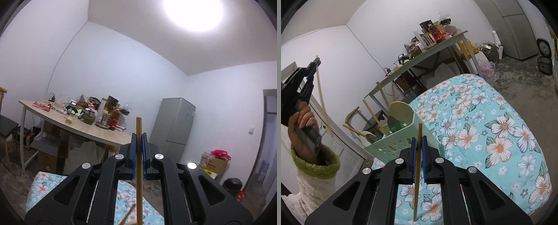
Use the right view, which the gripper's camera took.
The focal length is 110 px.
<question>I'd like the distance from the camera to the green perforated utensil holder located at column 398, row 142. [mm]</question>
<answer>236 mm.</answer>
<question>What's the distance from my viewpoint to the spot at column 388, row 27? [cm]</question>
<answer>161.2 cm.</answer>
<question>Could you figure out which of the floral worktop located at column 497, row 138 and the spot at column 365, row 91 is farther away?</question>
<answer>The spot at column 365, row 91.</answer>
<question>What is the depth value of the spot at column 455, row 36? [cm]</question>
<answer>58.4 cm.</answer>
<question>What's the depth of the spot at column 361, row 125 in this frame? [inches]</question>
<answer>58.2 in.</answer>
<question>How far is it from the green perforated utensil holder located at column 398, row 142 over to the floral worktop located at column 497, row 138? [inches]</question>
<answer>9.2 in.</answer>
